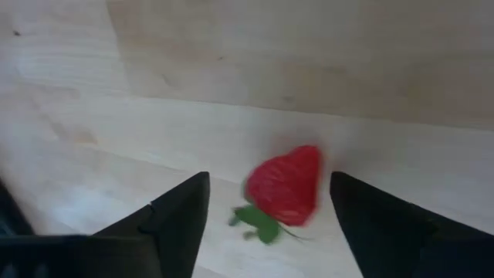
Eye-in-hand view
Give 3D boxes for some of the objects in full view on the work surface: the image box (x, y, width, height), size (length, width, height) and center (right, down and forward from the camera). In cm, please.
- red strawberry: [245, 146, 77, 80]; [2.8, 2.0, 2.9]; [1.8, 1.5, 10.3] cm

